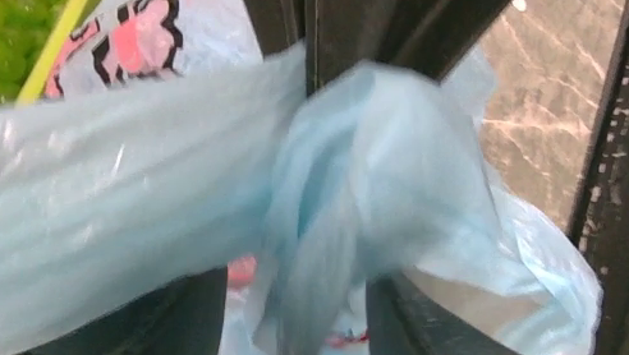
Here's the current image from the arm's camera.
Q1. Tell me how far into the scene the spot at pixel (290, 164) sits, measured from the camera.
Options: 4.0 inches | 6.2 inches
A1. 4.0 inches

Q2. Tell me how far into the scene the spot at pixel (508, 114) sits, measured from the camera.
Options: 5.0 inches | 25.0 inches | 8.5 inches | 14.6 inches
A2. 14.6 inches

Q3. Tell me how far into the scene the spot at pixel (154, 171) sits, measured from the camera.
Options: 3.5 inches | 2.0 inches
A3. 3.5 inches

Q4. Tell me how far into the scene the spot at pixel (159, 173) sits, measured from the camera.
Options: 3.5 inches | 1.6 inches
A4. 3.5 inches

